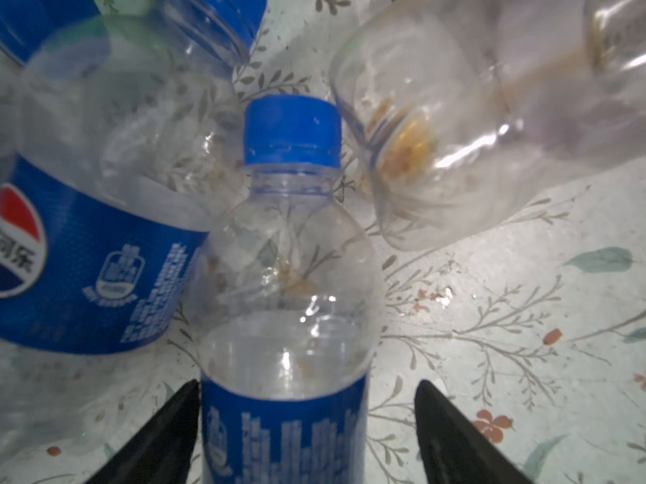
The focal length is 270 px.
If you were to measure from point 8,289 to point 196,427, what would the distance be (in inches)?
2.55

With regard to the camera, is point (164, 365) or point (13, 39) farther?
point (164, 365)

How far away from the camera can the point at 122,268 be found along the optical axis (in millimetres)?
69

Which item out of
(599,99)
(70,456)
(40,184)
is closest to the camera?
(40,184)

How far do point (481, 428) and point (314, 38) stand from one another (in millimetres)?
177

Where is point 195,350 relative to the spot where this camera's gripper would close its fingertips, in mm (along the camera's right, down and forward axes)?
(-55, -2, 33)

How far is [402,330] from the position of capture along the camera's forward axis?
4.93 inches

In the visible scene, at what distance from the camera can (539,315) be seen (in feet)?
0.406

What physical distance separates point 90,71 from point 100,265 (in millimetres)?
43

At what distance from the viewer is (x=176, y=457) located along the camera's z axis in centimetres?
7.7

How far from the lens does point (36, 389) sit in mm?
72

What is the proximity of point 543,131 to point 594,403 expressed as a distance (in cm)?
11.5

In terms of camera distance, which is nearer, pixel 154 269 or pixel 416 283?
pixel 154 269

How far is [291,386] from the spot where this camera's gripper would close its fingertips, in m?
0.033

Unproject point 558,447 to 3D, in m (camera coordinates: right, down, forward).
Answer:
(0.108, 0.089, 0.133)

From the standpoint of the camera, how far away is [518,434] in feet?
0.433

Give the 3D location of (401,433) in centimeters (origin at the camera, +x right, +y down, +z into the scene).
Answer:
(3.7, 8.6, 13.3)

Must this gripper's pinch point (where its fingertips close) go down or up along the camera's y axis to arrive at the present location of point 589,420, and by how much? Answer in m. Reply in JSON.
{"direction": "down", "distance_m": 0.024}

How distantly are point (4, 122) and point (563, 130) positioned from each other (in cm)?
23.6

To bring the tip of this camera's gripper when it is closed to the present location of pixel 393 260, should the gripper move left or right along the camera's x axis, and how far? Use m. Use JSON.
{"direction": "right", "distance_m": 0.037}

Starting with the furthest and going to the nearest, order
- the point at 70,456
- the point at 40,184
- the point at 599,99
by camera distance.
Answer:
the point at 70,456, the point at 599,99, the point at 40,184

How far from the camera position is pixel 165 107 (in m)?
0.066

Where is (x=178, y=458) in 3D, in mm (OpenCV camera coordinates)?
(-43, 60, 78)

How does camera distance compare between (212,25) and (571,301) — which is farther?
(571,301)

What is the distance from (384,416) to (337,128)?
0.123m

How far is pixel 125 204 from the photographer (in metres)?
0.064

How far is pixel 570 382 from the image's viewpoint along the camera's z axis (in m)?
0.128
